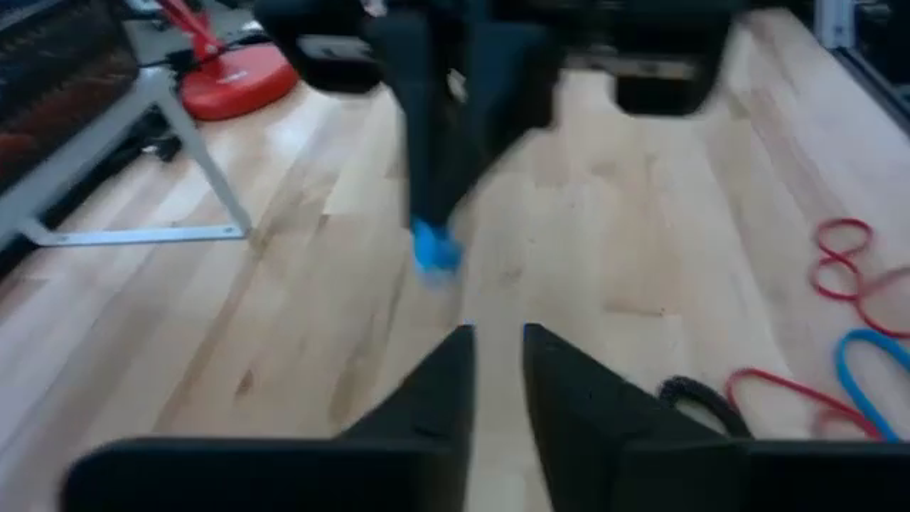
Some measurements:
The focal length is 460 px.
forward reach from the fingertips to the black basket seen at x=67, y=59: 14.9 centimetres.
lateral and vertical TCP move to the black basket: 20.5 centimetres to the left, then 7.2 centimetres up.
